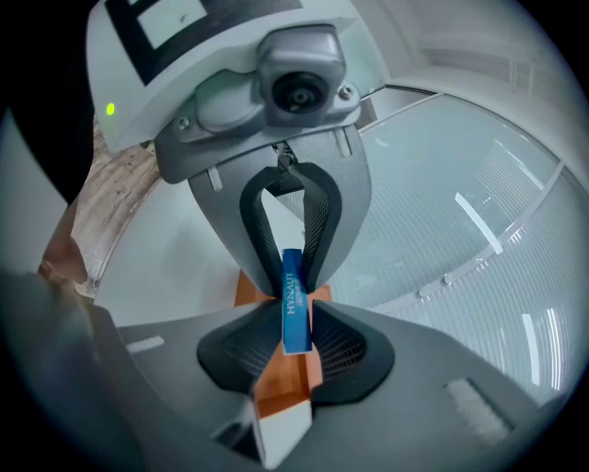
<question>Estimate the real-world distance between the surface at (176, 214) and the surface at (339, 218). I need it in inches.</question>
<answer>10.0 inches</answer>
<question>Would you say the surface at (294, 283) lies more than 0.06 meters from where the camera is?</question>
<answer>Yes</answer>
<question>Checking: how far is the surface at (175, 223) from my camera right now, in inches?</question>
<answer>7.4 inches</answer>
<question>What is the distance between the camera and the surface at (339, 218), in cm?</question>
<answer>8.6 centimeters</answer>
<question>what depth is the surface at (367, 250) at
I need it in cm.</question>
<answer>51.1 centimeters</answer>
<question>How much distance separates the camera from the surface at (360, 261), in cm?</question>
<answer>51.1 centimeters</answer>
